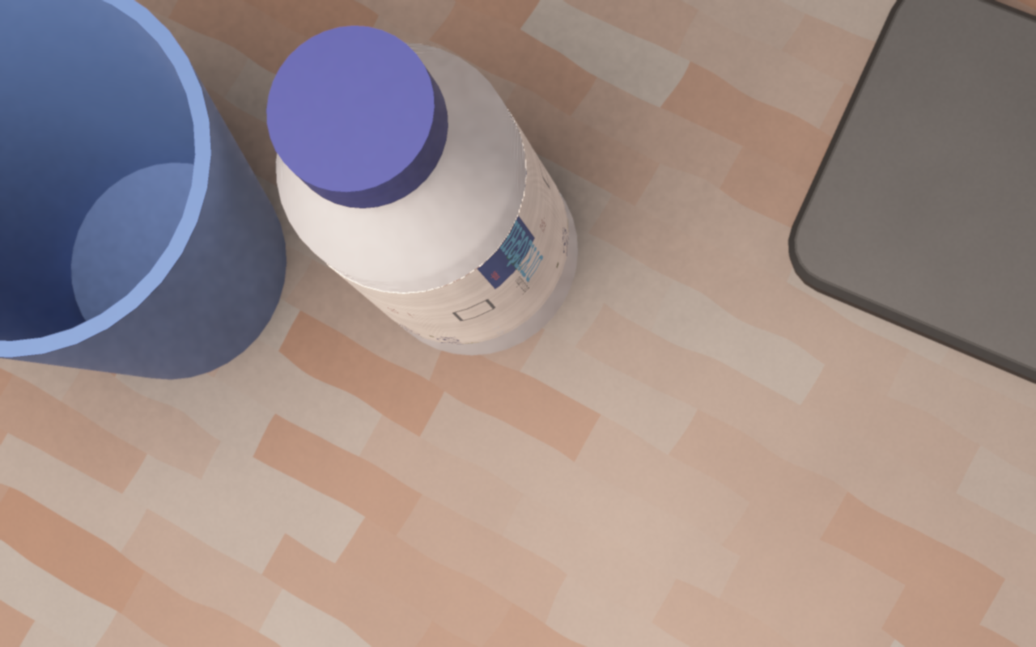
Operator: Estimate, in the real 3D scene, the distance from the bottle near (420, 189) to the cup near (123, 200). (in millimeters)
Robot: distance from the bottle near (420, 189) to the cup near (123, 200) is roughly 138 mm
Operator: Check: the cup near (123, 200) nearer than 400 mm to camera? Yes or no?
Robot: no
Operator: I want to know how far the point at (377, 281) is from the camera. (in millimeters)
Robot: In camera coordinates, the point at (377, 281) has a depth of 454 mm.
Operator: Next: the bottle near (420, 189) or the point at (150, 261), which is closer to the camera?
Robot: When the bottle near (420, 189) and the point at (150, 261) are compared by distance to the camera, the closer is the bottle near (420, 189).
Operator: Camera distance of the point at (78, 109)? (in millimeters)
Robot: The camera sees the point at (78, 109) at a depth of 515 mm.
Operator: Please tell me the depth of the point at (146, 53) as seen from the camera. (in millimeters)
Robot: The estimated depth of the point at (146, 53) from the camera is 478 mm.
Operator: What's the distance to the point at (146, 0) from the camera position? (in millimeters)
Robot: Relative to the camera, the point at (146, 0) sits at a depth of 562 mm.
Operator: In the actual world, the point at (881, 577) is how far from the point at (377, 281)? (in millimeters)
Robot: Measured point to point, the point at (881, 577) and the point at (377, 281) are 134 mm apart.
